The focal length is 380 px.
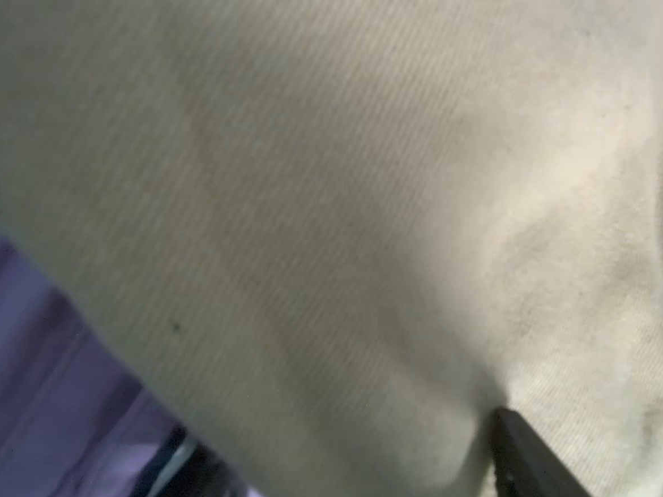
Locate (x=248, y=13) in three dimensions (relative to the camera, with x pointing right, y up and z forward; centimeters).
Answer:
(-1.3, 3.5, 6.0)

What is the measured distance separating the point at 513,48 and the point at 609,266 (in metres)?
0.069

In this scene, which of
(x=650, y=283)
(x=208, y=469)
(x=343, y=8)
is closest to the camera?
(x=343, y=8)

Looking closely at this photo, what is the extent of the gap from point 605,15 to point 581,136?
0.091 feet

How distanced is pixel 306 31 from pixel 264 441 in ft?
0.230

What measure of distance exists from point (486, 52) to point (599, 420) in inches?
4.23

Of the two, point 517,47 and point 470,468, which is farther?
point 470,468

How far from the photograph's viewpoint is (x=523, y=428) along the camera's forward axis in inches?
3.28

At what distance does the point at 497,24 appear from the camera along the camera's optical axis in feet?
0.222

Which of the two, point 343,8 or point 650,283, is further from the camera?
point 650,283

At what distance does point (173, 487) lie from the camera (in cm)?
7.8

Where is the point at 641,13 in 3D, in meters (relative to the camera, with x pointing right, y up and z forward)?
(0.083, 0.059, 0.087)

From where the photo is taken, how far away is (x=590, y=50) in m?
0.079

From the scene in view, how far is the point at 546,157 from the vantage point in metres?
0.082

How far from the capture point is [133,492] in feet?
0.273

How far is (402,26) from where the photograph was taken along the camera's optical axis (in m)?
0.063

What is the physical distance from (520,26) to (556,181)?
0.036m

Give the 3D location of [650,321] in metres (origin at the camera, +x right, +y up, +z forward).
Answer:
(0.100, -0.022, 0.109)

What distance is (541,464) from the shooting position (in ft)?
0.238

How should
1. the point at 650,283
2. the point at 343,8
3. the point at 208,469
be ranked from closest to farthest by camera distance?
the point at 343,8 → the point at 208,469 → the point at 650,283

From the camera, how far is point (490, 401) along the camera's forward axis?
0.096 metres

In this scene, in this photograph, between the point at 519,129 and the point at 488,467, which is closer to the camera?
the point at 519,129

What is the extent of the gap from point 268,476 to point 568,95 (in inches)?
3.88
